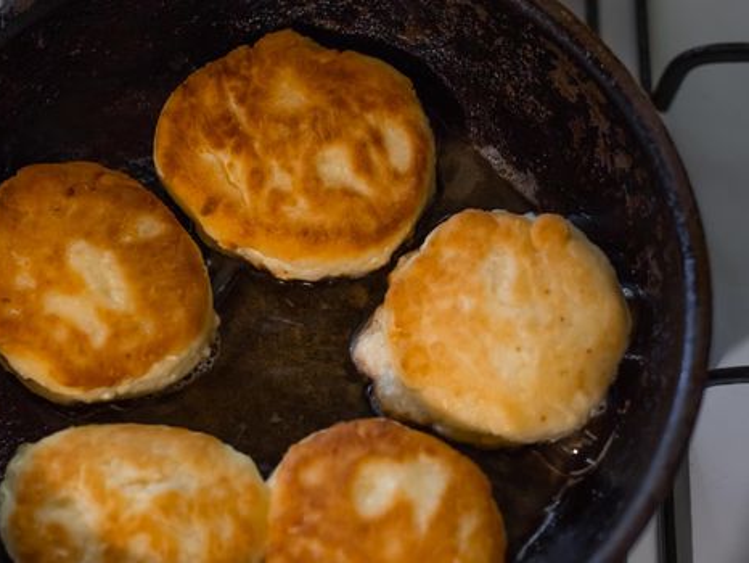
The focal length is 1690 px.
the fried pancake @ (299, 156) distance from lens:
20 inches.
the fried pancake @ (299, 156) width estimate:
3 inches.
